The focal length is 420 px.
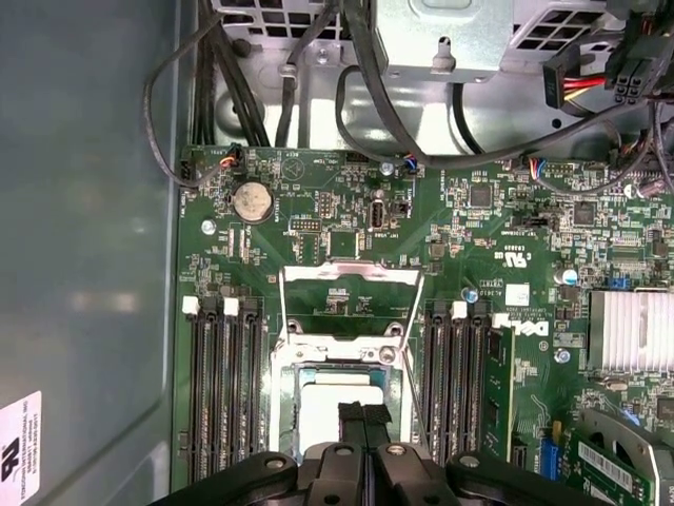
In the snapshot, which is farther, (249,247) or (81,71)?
(249,247)

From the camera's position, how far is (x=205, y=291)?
0.223 metres

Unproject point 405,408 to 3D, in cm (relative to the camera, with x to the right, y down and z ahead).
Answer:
(3.7, 8.1, 22.4)

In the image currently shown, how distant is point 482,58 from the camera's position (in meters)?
0.144

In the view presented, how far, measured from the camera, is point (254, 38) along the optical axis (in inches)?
9.09

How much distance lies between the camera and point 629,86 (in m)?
0.143

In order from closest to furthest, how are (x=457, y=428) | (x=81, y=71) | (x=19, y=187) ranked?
(x=19, y=187), (x=81, y=71), (x=457, y=428)

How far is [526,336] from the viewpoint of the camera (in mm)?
228

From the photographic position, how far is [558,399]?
0.228 metres

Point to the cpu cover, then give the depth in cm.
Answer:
[352, 270], 22.2 cm

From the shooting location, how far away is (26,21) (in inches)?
4.44

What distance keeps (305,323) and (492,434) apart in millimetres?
111

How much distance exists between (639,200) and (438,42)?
163 millimetres

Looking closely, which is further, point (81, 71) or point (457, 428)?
point (457, 428)

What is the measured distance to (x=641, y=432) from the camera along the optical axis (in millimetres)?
173

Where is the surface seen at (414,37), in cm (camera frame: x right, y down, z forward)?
(2.7, -7.6, 14.3)

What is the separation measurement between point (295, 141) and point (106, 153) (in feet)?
0.357

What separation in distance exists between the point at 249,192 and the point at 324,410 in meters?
0.120
